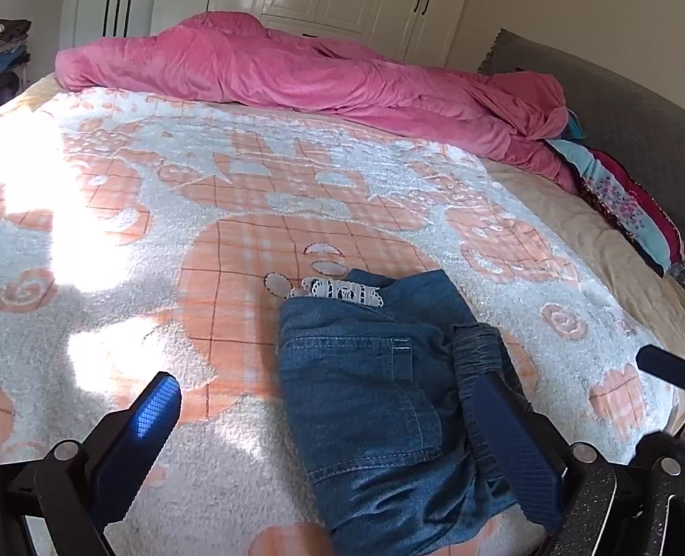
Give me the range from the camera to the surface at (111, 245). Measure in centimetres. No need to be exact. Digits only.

29

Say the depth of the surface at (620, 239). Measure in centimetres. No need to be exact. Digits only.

83

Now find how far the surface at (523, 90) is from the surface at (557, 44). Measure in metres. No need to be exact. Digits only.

1.06

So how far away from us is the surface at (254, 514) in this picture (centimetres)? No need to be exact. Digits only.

17

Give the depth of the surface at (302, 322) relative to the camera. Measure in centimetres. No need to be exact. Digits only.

25

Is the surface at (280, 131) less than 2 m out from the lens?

yes

